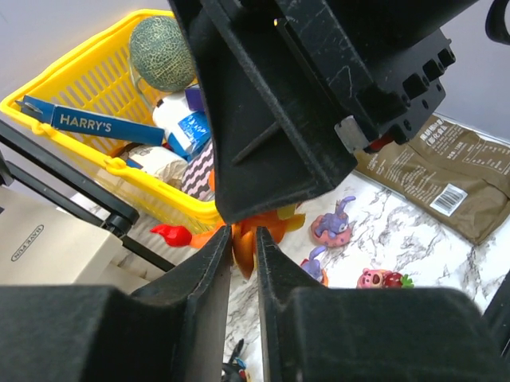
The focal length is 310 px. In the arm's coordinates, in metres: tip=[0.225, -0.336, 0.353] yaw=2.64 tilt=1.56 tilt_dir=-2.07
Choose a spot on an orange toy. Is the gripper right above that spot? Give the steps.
Orange toy: at (243, 230)
Spot straight below the gripper: (243, 234)
Offset right in the image ≈ 0.000 m
Offset up in the image ≈ 0.000 m
Image right, in the arm's axes = (cos(yaw), sin(yaw)) = (cos(2.64), sin(2.64)) = (-0.877, 0.481)
Image up, in the arm's axes = (-sin(yaw), cos(yaw)) = (-0.481, -0.877)
Move = offset right * image right + offset up * image up = 0.000 * (-0.877, 0.481) + 0.000 * (-0.481, -0.877) = (0.000, 0.000) m
Goal = tip + move = (0.225, -0.336) + (0.000, 0.000) = (0.225, -0.336) m
Length of the move = sqrt(0.000^2 + 0.000^2) = 0.000 m
Lined up (within 0.02 m)? 0.000 < 0.02, so yes
